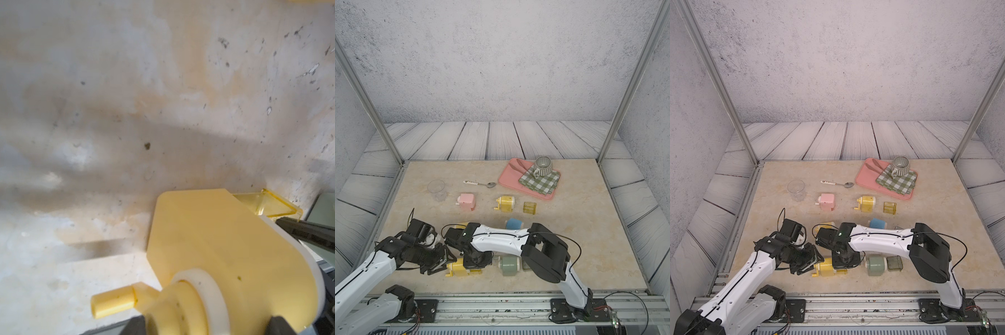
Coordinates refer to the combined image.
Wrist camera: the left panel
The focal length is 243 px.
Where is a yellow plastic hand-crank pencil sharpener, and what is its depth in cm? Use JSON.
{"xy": [231, 276], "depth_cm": 9.5}
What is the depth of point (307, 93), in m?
0.169
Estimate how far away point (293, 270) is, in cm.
10.8
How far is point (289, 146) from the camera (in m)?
0.185
